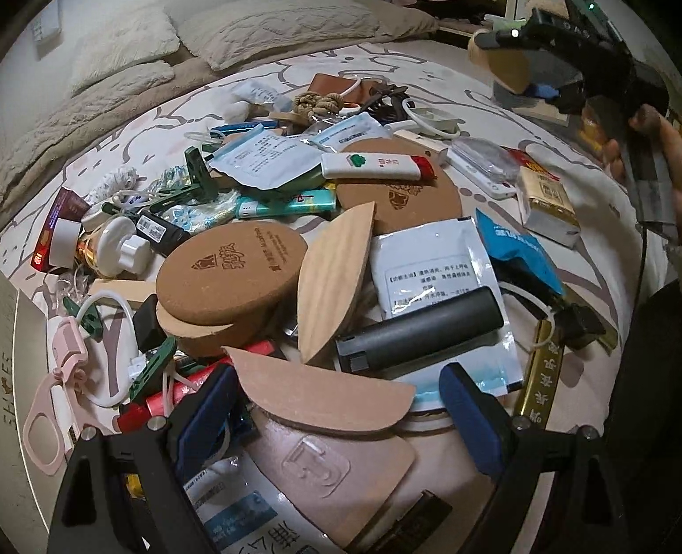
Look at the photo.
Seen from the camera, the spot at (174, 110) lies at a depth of 402 mm.
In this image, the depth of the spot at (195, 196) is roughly 207 mm.
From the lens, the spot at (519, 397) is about 110 mm away.
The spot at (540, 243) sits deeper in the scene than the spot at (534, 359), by 59 mm.
